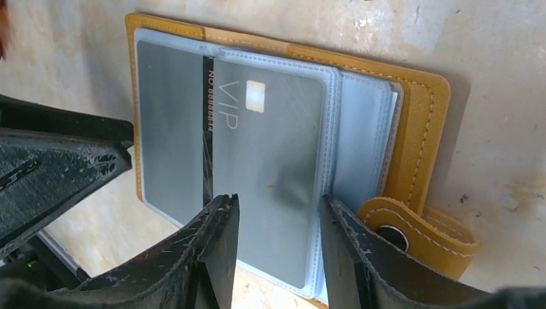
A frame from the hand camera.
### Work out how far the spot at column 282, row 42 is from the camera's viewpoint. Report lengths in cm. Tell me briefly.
From the lens, the spot at column 282, row 42 is about 14.9 centimetres away.

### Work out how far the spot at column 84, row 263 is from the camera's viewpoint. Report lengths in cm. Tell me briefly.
From the lens, the spot at column 84, row 263 is about 34.8 centimetres away.

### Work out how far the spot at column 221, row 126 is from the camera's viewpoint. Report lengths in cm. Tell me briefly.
From the lens, the spot at column 221, row 126 is about 17.3 centimetres away.

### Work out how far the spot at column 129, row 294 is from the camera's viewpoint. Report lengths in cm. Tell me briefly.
From the lens, the spot at column 129, row 294 is about 6.5 centimetres away.

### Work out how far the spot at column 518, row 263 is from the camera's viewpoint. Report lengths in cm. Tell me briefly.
From the lens, the spot at column 518, row 263 is about 11.5 centimetres away.

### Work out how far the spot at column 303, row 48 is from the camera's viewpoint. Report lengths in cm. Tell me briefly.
From the lens, the spot at column 303, row 48 is about 14.2 centimetres away.

